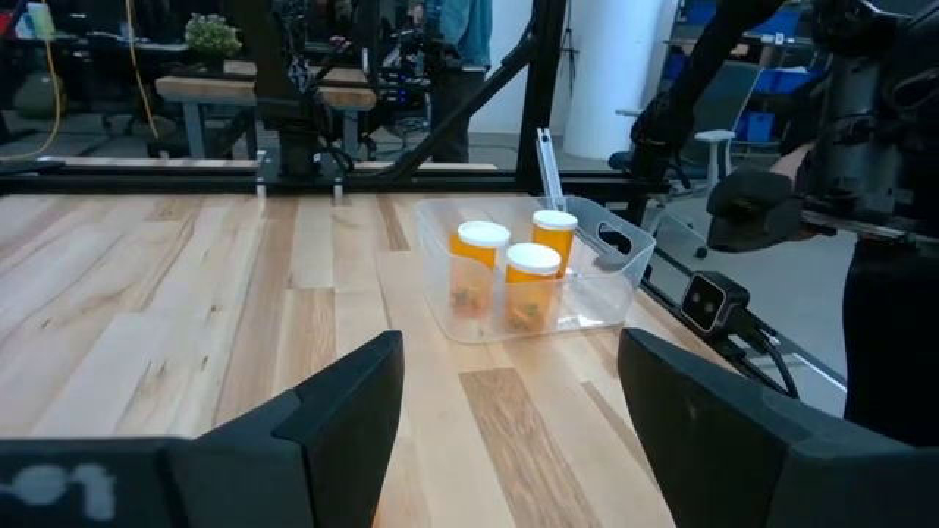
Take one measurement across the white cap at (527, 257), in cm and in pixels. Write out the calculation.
True size ≈ 4.5 cm
Edges: (507, 252), (560, 265)
Apparent size = √((560 − 507)² + (265 − 252)²) = 55 px
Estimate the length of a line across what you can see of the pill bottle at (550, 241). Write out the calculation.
True size ≈ 3.5 cm
Edges: (533, 237), (570, 246)
Apparent size = √((570 − 533)² + (246 − 237)²) = 38 px
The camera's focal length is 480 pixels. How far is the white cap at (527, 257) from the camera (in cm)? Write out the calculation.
Depth = focal length × true size ÷ apparent size = 480 × 4.5 ÷ 55 = 39.3 cm
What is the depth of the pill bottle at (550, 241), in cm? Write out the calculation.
Depth = focal length × true size ÷ apparent size = 480 × 3.5 ÷ 38 = 44.2 cm
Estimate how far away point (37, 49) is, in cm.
307.7
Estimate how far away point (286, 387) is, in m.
0.335
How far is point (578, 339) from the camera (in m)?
0.423
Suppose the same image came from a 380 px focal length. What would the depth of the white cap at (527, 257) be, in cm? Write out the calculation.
Depth = focal length × true size ÷ apparent size = 380 × 4.5 ÷ 55 = 31.1 cm
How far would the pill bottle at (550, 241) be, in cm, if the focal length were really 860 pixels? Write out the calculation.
Depth = focal length × true size ÷ apparent size = 860 × 3.5 ÷ 38 = 79.2 cm
